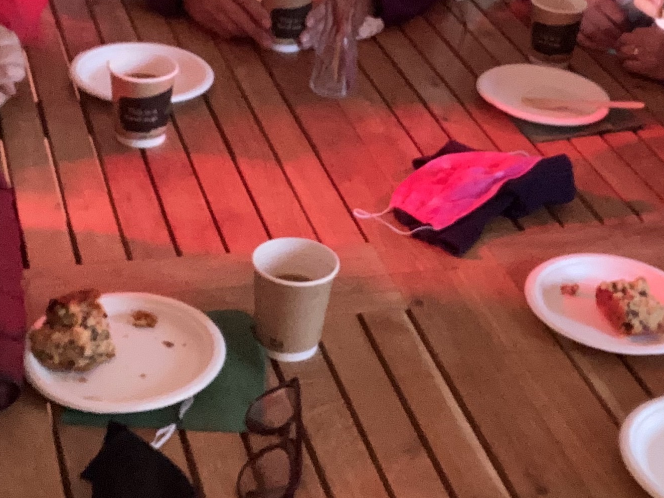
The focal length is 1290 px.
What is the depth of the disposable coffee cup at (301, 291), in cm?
138.9
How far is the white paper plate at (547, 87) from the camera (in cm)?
209.8
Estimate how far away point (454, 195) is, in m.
1.720
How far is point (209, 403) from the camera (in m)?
1.339
